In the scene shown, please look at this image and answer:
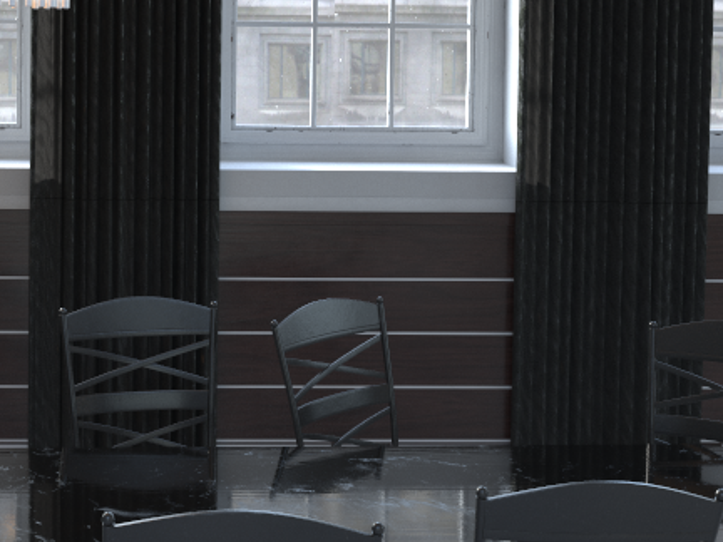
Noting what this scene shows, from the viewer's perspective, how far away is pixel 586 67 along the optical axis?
4.73 metres

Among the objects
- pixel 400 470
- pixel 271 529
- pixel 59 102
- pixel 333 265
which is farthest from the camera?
pixel 333 265

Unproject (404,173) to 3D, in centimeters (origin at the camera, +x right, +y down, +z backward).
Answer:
(13, -31, -476)

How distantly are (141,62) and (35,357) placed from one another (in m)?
0.98

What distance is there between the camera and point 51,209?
4563mm

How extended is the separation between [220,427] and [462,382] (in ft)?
2.60

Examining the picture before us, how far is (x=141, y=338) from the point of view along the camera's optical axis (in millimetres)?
4651

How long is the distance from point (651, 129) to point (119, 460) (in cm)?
223

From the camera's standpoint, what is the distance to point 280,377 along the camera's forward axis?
15.8ft

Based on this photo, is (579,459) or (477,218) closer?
(579,459)

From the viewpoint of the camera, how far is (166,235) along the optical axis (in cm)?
462

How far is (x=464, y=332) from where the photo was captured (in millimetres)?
4877

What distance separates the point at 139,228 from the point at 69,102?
0.45 m

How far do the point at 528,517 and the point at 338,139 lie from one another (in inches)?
111

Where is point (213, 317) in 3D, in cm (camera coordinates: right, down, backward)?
(-38, 12, -386)

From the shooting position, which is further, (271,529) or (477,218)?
(477,218)

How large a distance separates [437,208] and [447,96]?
51 centimetres

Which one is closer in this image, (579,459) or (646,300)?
(579,459)

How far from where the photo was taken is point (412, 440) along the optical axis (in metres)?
4.91

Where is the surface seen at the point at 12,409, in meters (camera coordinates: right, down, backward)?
(-1.11, 0.44, -4.70)

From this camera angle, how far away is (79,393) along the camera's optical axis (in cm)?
466

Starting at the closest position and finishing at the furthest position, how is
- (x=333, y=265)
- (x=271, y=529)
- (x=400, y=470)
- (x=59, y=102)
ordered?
1. (x=271, y=529)
2. (x=400, y=470)
3. (x=59, y=102)
4. (x=333, y=265)

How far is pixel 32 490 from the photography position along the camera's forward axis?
120 inches
